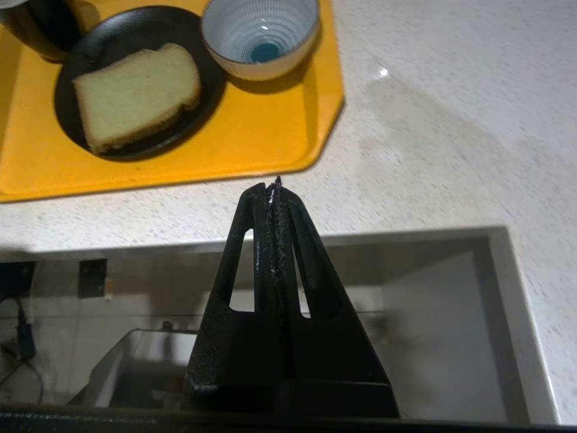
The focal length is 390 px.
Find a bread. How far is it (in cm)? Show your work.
Position in the image: (134, 95)
Edges: (82, 119), (197, 70)
Span in pixels = √((197 - 82)² + (119 - 70)²) = 125 px
Real span ≈ 13.4 cm
Depth = focal length × real span / span in pixels = 390 × 13.4 / 125 = 41.8 cm
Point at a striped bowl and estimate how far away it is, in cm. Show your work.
Position in the image: (260, 32)
Edges: (204, 40), (314, 40)
Span in pixels = 314 - 204 = 110 px
Real span ≈ 11.0 cm
Depth = focal length × real span / span in pixels = 390 × 11.0 / 110 = 39.0 cm
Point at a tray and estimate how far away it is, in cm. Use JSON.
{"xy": [262, 136], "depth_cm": 40.9}
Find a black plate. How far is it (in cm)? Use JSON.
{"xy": [145, 27], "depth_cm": 45.2}
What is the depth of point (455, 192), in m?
0.361
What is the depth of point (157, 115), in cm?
40.4
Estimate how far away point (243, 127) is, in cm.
41.7
